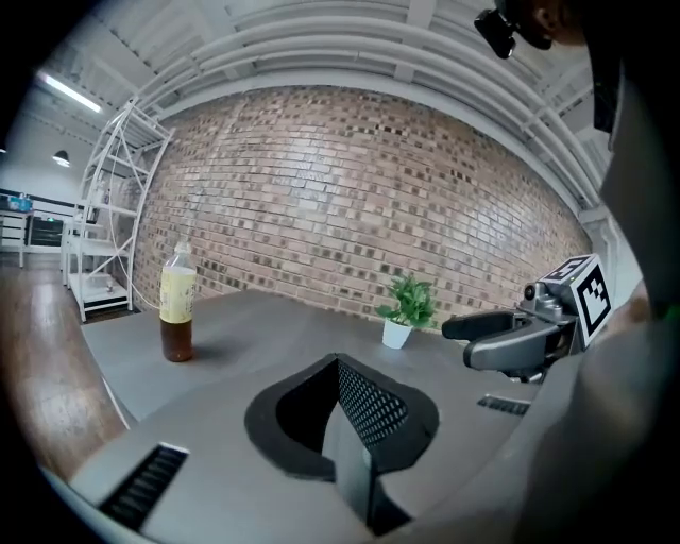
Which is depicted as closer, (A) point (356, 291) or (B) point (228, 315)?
(B) point (228, 315)

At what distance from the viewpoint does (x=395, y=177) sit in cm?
82.1

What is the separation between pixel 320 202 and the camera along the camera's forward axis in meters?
0.841

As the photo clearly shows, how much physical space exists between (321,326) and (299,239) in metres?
0.485

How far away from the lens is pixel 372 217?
0.832m

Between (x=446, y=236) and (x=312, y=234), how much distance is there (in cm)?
76.6

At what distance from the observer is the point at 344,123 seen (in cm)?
82.3

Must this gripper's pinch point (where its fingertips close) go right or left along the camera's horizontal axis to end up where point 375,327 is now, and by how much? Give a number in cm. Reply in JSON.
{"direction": "right", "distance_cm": 17.0}

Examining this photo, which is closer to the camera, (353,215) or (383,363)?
(383,363)

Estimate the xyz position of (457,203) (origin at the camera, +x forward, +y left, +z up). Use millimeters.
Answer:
(809, -728, 419)

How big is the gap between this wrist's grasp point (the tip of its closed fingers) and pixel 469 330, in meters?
0.173

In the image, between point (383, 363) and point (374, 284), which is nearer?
point (383, 363)

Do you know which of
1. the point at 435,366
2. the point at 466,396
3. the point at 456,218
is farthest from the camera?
the point at 456,218

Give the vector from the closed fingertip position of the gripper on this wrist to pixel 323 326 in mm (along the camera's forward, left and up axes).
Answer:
(497, 67, -163)

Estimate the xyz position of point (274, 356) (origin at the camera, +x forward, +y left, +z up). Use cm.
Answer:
(33.9, 15.1, -20.1)

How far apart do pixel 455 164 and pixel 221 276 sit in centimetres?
167.7

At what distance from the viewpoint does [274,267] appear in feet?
2.816

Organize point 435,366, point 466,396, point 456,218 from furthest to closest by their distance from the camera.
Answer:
point 456,218 → point 435,366 → point 466,396

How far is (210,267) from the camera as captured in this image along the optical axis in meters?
0.877

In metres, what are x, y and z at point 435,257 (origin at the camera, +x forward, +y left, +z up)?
(0.823, -0.543, 0.079)

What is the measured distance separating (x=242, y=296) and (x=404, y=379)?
0.707 metres

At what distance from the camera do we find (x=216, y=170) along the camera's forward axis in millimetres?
863

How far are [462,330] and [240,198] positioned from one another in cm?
116.4

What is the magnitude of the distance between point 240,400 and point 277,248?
76.7 cm

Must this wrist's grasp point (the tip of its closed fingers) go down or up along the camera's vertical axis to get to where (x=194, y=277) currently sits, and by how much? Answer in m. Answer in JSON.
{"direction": "up", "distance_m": 0.042}

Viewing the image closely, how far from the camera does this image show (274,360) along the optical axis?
0.324 m

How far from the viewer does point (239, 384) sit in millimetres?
223
